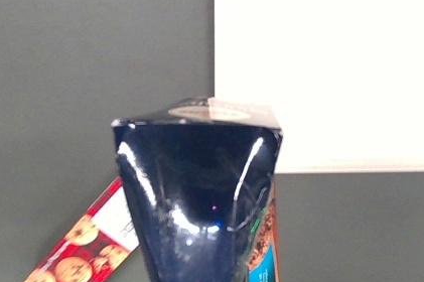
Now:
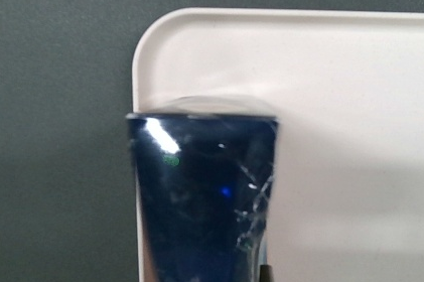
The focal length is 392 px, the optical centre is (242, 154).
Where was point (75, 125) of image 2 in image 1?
[173, 34]
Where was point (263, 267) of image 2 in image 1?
on the gripper
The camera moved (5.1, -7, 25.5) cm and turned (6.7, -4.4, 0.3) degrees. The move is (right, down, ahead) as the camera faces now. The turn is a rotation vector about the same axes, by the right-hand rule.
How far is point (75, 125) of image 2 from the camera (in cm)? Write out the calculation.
Match in image 1: (173, 34)
Lens distortion: small
Corrected for the turn = (173, 34) rotated by (-6.7, 4.4, -0.3) degrees = (205, 84)
Shift in x = 205 − 75 = 130 px
Pixels from centre = 205 − 242 = -37 px
Depth = (focal length × move right − pixels from centre × move ahead) / shift = (392 × 5.1 − (-37) × 25.5) / 130 = (1999.2 − (-943.5)) / 130 = 2942.7 / 130 = 22.6 cm
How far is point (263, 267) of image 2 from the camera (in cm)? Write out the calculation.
Match in image 1: it moves with the camera, so can't triangulate
Depth by eye ≈ 14.9 cm
